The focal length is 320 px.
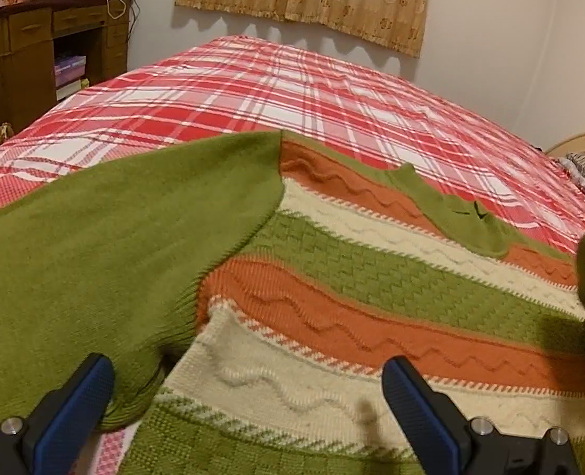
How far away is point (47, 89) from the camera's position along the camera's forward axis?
104.3 cm

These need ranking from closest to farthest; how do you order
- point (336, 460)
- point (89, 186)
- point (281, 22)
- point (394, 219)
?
point (336, 460), point (89, 186), point (394, 219), point (281, 22)

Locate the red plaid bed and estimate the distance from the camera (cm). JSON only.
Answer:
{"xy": [255, 86], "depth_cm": 42.3}

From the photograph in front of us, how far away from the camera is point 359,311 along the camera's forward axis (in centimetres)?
15.1

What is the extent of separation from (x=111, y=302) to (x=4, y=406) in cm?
6.0

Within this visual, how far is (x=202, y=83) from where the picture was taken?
1.269 feet

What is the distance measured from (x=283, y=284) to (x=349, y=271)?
46 mm

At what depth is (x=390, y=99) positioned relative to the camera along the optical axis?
632mm

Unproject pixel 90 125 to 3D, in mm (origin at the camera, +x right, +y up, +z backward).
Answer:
(-176, 106, -236)

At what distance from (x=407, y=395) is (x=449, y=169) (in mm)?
373

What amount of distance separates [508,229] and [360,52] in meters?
1.87

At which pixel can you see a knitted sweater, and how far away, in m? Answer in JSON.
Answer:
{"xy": [360, 286], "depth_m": 0.164}

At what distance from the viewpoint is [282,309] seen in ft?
0.42

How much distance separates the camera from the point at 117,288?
0.11 meters

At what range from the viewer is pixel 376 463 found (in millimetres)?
95

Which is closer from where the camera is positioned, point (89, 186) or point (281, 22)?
point (89, 186)

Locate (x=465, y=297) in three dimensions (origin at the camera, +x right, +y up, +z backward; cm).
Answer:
(11.5, -3.6, -18.8)

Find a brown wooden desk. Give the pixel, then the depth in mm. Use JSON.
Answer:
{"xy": [29, 49], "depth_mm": 832}

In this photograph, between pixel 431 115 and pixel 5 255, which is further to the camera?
pixel 431 115

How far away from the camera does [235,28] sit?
5.516ft
